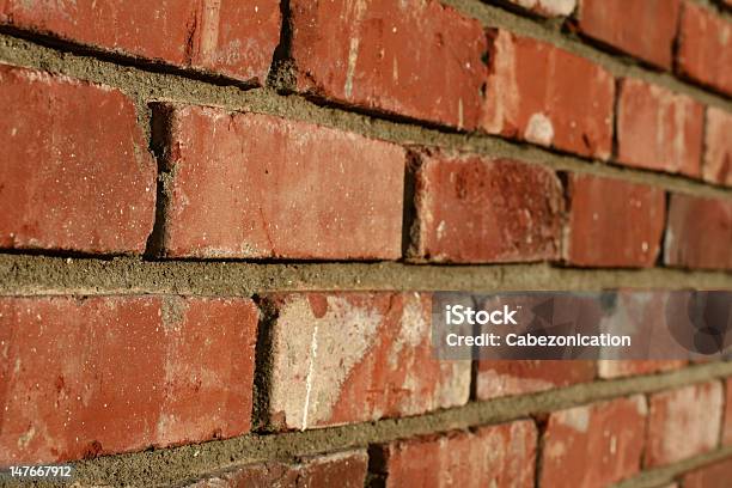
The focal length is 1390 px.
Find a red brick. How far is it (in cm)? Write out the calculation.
Location: (278, 188)
Edges: (170, 174), (400, 205)
Size in pixels = sqrt((400 - 170)^2 + (205 - 174)^2) = 232 px
True size ≈ 10.5 cm
Distance from the camera = focal length * true size / size in pixels = 1390 * 10.5 / 232 = 62.9 cm
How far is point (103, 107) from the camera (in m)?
0.577
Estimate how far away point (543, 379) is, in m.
0.785
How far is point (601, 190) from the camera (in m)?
0.823
